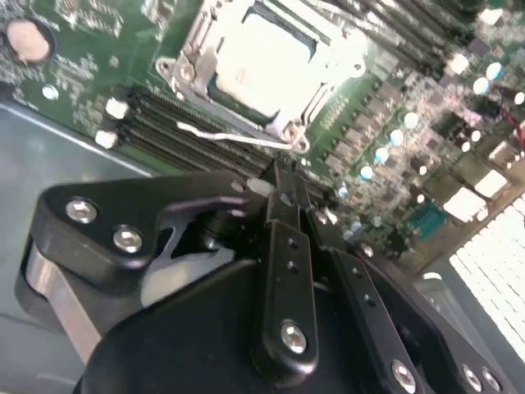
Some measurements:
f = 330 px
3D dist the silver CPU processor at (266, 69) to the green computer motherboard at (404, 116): 8.7 centimetres
